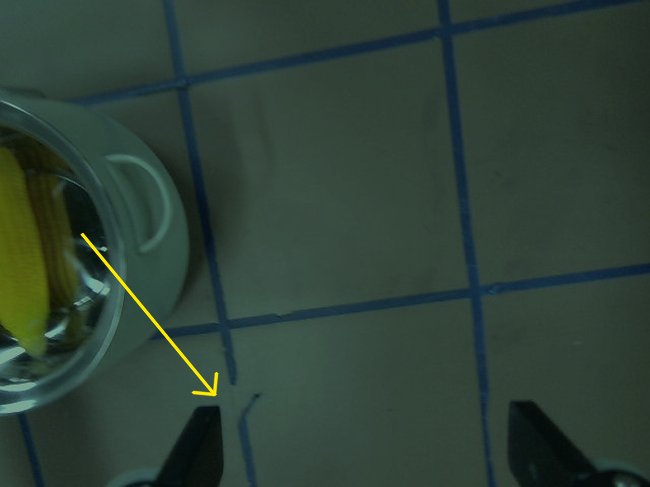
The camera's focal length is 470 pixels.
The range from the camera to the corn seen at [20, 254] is 384 mm.
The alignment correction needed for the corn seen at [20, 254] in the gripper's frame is 265 mm left and 27 mm up.
